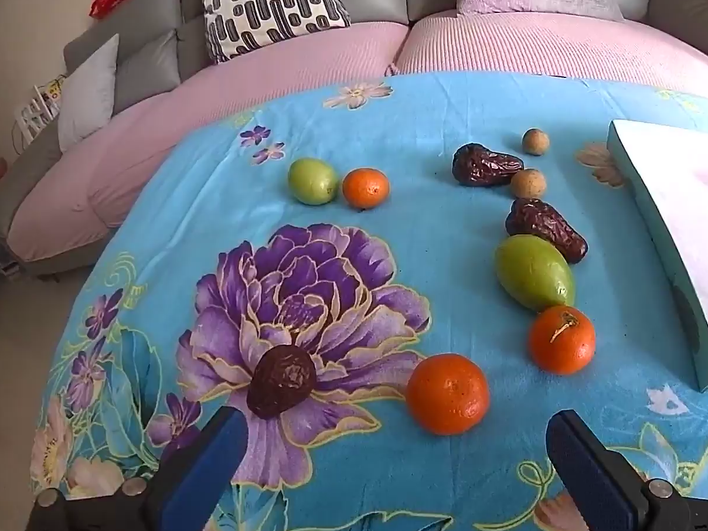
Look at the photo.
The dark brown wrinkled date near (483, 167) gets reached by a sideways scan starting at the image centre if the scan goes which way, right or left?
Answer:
Right.
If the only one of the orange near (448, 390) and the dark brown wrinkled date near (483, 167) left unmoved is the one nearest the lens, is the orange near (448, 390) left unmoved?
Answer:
Yes.
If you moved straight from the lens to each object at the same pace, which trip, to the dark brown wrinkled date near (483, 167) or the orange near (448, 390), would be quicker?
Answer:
The orange.
